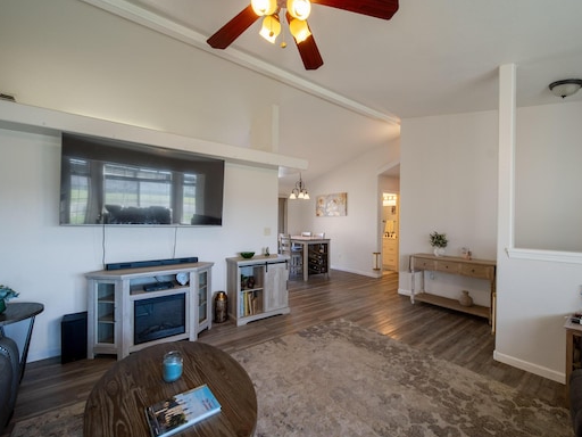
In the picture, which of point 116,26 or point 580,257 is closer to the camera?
point 580,257

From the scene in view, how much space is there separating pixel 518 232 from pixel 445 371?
2316 mm

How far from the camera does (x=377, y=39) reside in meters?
2.33

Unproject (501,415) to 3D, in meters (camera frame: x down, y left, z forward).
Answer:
(1.36, -1.46, 1.65)

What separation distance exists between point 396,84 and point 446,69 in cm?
59

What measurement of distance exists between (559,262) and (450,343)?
1.32 metres

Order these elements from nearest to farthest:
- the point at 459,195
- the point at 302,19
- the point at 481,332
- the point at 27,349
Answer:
the point at 302,19 → the point at 27,349 → the point at 481,332 → the point at 459,195

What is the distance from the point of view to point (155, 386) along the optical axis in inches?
56.6

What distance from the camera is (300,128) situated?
4.80 m

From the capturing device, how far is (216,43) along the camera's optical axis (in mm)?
1892

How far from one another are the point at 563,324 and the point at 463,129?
291 centimetres

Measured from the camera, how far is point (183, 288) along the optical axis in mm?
2859

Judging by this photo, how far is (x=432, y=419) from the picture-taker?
165 cm

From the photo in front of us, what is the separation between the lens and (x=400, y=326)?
318 centimetres

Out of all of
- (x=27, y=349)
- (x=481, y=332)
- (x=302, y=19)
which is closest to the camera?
(x=302, y=19)

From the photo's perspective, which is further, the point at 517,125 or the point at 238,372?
the point at 517,125

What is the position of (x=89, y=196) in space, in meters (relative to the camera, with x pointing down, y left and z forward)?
(-0.21, 1.88, 2.64)

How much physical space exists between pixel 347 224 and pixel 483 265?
3607 millimetres

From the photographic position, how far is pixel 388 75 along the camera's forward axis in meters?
2.93

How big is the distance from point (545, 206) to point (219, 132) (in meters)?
4.32

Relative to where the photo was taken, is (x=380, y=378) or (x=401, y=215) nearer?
(x=380, y=378)

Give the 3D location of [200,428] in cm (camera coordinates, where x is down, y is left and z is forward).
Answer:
(89, 37, 112)

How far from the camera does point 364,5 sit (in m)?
1.41
